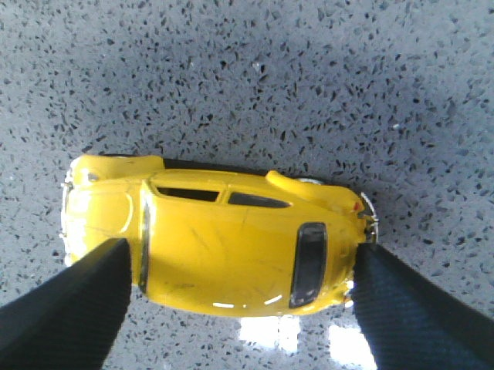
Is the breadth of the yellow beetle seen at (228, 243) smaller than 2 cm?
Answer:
no
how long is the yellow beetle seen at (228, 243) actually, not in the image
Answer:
9.0 cm
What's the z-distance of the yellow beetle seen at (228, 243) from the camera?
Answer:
10.5 cm
